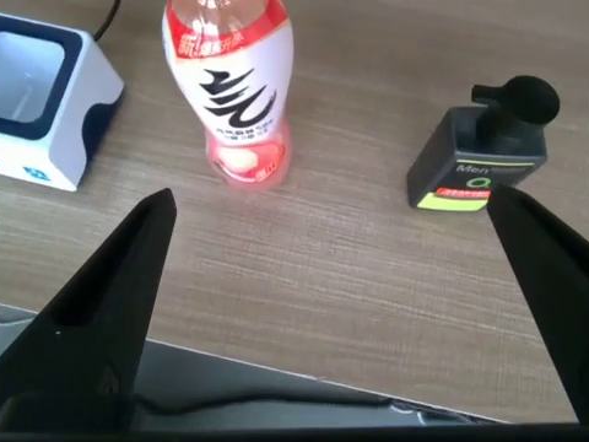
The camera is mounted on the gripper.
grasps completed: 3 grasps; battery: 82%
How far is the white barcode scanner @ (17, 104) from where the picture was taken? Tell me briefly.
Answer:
Looking through the camera, the white barcode scanner @ (17, 104) is about 12.3 in away.
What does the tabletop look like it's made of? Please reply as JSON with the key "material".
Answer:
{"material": "wood or wood-look laminate"}
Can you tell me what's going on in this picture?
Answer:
Two black gripper fingers reach over a brown wood-grain table holding a pink drink bottle, a dark pump bottle and a white boxy device with a dark-framed window.
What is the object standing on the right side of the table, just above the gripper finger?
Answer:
A dark pump bottle
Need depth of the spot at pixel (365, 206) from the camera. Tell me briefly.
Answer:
Looking through the camera, the spot at pixel (365, 206) is about 14.5 in away.
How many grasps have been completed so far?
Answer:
So far, 3 grasps have been completed.
